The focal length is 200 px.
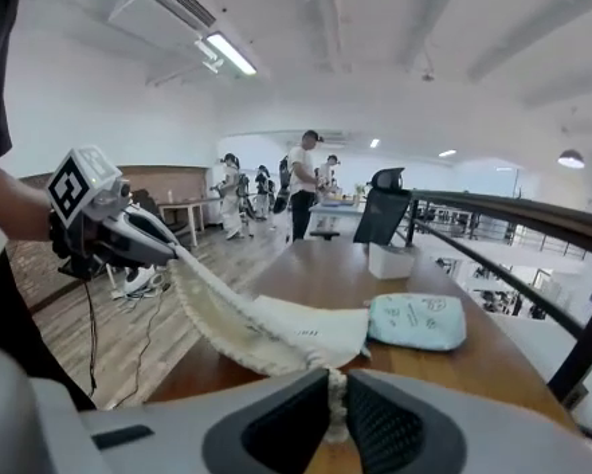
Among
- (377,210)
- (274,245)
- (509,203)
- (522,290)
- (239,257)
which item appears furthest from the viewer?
(274,245)

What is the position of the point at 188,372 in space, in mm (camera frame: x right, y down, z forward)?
(-165, 188, 246)

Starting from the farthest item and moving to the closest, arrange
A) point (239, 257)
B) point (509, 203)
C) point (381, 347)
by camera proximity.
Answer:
point (239, 257), point (509, 203), point (381, 347)

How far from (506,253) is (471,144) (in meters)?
2.688

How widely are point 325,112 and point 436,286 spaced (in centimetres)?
425.9

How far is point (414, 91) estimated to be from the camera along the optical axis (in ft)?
10.478

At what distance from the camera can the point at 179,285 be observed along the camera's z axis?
258mm

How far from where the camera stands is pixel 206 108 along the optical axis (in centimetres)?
410.8

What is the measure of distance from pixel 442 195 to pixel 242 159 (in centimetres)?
507.5

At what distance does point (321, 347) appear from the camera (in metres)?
0.272

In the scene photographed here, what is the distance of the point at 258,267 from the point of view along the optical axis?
8.654 ft

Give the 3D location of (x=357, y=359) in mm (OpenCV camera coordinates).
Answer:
(88, 182, 257)

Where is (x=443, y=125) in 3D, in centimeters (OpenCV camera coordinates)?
(282.7, -239.7, 323.7)

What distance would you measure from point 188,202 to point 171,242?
13.059ft

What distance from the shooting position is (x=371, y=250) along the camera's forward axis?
57.7 centimetres

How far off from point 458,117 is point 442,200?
404.7 cm

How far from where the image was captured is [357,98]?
3550mm

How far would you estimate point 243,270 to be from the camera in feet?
8.465

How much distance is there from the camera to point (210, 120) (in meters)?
4.284

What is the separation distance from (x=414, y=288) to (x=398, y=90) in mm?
4435

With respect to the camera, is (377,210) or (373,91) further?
(373,91)

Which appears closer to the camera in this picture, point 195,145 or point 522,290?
point 522,290

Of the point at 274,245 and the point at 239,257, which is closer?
the point at 239,257
